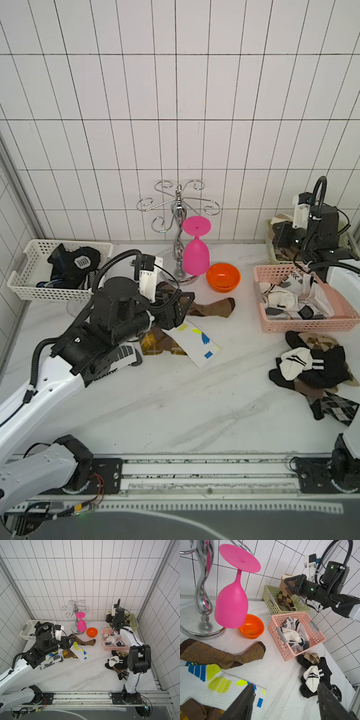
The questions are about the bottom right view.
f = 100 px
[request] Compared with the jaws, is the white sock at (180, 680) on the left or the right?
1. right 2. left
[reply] 2.
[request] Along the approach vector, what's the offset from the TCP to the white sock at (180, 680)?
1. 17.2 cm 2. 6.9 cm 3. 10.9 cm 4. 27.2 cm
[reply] 3.
